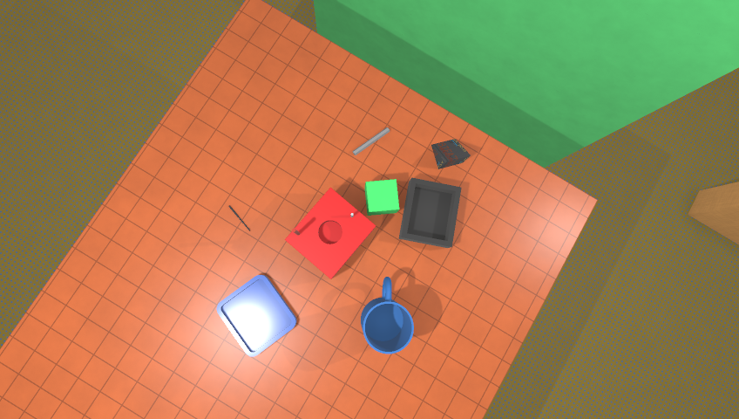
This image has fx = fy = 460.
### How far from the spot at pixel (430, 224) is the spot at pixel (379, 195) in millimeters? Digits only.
111

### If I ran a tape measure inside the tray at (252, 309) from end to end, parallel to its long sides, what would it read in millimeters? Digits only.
94

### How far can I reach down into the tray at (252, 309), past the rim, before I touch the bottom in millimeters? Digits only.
9

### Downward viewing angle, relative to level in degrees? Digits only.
82

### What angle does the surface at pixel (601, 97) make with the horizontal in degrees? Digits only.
90

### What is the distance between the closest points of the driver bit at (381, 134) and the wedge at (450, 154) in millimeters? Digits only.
80

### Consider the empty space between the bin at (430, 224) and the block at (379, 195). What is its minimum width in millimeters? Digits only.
12

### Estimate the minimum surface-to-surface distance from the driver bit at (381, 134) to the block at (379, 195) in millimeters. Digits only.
59

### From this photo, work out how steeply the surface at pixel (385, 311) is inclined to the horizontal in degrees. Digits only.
0

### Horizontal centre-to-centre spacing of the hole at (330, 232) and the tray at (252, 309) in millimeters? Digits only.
183

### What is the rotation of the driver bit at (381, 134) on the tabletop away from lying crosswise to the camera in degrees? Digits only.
36

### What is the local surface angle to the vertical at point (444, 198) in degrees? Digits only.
90

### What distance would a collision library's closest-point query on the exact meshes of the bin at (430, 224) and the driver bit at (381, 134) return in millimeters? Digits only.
94

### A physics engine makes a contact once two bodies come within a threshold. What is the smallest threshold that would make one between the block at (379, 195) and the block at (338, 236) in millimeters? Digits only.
12

